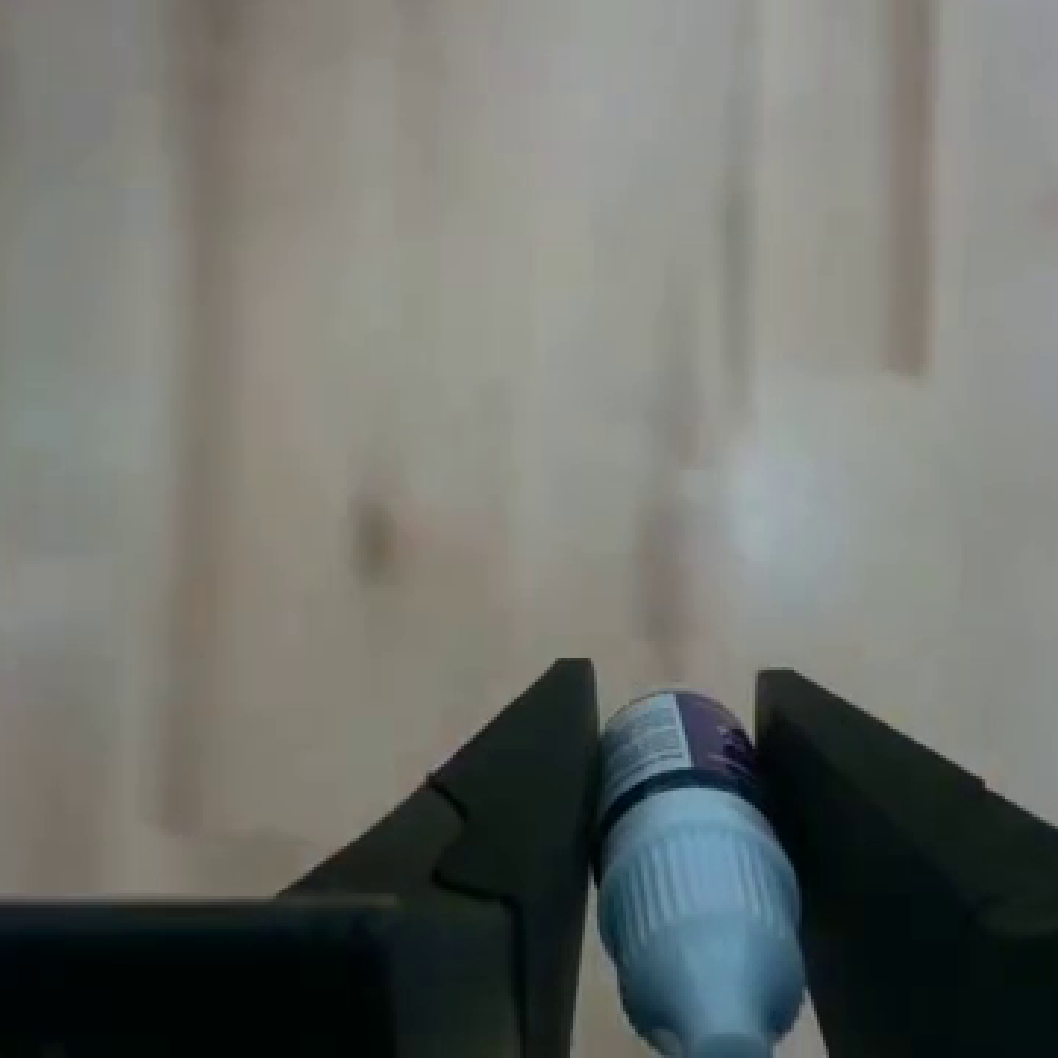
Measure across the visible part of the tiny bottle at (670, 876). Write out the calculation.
Actual size ≈ 1.7 cm
Edges: (598, 881), (794, 869)
Apparent size = √((794 − 598)² + (881 − 869)²) = 196 px
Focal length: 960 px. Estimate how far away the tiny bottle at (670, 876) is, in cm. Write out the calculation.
Depth = focal length × actual size / apparent size = 960 × 1.7 / 196 = 8.3 cm
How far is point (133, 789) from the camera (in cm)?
21.6
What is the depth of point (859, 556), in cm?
22.1
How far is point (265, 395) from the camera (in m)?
0.219
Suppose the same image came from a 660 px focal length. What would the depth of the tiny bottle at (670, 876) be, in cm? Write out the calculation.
Depth = focal length × actual size / apparent size = 660 × 1.7 / 196 = 5.7 cm
